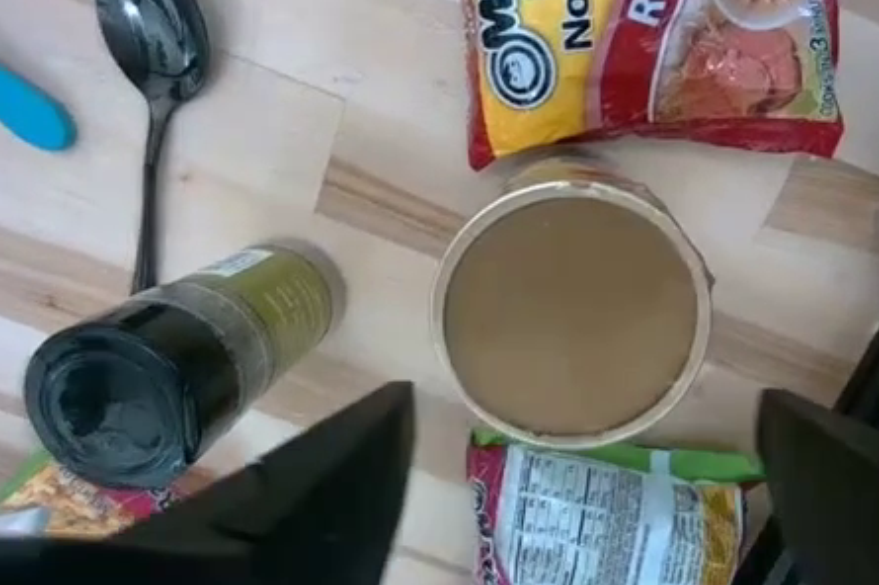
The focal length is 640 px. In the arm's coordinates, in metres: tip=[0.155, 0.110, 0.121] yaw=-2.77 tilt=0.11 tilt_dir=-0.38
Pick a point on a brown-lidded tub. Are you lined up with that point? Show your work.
Brown-lidded tub: at (573, 321)
Where the gripper would land: (590, 353)
Offset right in the image ≈ -0.004 m
Offset up in the image ≈ 0.007 m
Image right, in the arm's axes = (cos(yaw), sin(yaw)) = (cos(-2.77), sin(-2.77)) = (-0.932, -0.363)
Image up, in the arm's axes = (-sin(yaw), cos(yaw)) = (0.363, -0.932)
Move = offset right × image right + offset up × image up = -0.004 × (-0.932, -0.363) + 0.007 × (0.363, -0.932) = (0.006, -0.005) m
Goal = tip + move = (0.155, 0.110) + (0.006, -0.005) = (0.161, 0.105) m
Distance to move = √(0.006² + (-0.005)²) = 0.008 m
Lined up (within 0.02 m)? 0.008 < 0.02, so yes
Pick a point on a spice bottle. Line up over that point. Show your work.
Spice bottle: at (164, 368)
Where the gripper would land: (590, 353)
Offset right in the image ≈ -0.098 m
Offset up in the image ≈ -0.008 m
Image right, in the arm's axes = (cos(yaw), sin(yaw)) = (cos(-2.77), sin(-2.77)) = (-0.932, -0.363)
Image up, in the arm's axes = (-sin(yaw), cos(yaw)) = (0.363, -0.932)
Move = offset right × image right + offset up × image up = -0.098 × (-0.932, -0.363) + (-0.008) × (0.363, -0.932) = (0.088, 0.043) m
Goal = tip + move = (0.155, 0.110) + (0.088, 0.043) = (0.243, 0.153) m
Distance to move = √(0.088² + 0.043²) = 0.098 m
Lined up before the move (within 0.02 m)? 0.098 ≥ 0.02, so no
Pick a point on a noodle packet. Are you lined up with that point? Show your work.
Noodle packet: at (658, 44)
Where the gripper would land: (590, 353)
Offset right in the image ≈ 0.018 m
Offset up in the image ≈ 0.068 m
Image right, in the arm's axes = (cos(yaw), sin(yaw)) = (cos(-2.77), sin(-2.77)) = (-0.932, -0.363)
Image up, in the arm's axes = (-sin(yaw), cos(yaw)) = (0.363, -0.932)
Move = offset right × image right + offset up × image up = 0.018 × (-0.932, -0.363) + 0.068 × (0.363, -0.932) = (0.008, -0.070) m
Goal = tip + move = (0.155, 0.110) + (0.008, -0.070) = (0.163, 0.040) m
Distance to move = √(0.008² + (-0.070)²) = 0.070 m
Lined up (within 0.02 m)? 0.070 ≥ 0.02, so no
